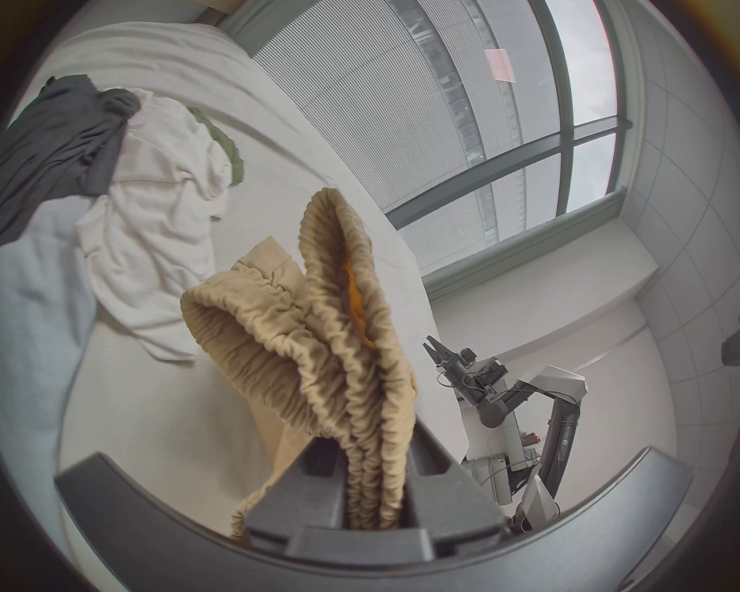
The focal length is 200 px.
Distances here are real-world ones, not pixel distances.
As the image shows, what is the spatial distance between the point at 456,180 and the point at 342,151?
803mm

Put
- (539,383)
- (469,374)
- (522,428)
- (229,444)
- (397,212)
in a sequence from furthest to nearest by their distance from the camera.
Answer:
(522,428) → (397,212) → (469,374) → (539,383) → (229,444)

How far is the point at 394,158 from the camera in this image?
110.1 cm

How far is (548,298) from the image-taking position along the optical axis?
5.015 ft

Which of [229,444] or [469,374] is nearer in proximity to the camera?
[229,444]

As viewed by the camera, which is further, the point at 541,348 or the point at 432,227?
the point at 541,348

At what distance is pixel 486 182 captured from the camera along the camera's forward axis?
114.4 centimetres

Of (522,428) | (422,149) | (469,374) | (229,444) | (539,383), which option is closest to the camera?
(229,444)

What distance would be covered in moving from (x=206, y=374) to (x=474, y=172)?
164.9 centimetres

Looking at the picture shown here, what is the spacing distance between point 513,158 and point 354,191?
1.204 metres

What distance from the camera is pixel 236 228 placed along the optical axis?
0.781ft

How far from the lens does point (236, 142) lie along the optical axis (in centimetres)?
27.4

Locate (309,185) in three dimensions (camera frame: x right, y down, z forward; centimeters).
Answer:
(-15.4, -28.7, 46.5)

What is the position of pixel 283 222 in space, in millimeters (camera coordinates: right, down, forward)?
(-154, -133, 332)

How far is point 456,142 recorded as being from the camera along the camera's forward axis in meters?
1.027

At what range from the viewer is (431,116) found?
2.913 feet

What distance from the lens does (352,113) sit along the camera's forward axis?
0.838 metres

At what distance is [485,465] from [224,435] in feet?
8.776

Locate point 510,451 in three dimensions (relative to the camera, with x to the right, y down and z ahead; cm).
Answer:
(145.9, 160.3, 145.0)

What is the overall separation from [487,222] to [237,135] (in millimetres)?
1762

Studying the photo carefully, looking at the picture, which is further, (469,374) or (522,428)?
(522,428)

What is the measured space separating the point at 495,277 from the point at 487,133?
1366 millimetres

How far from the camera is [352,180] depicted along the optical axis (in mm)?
902
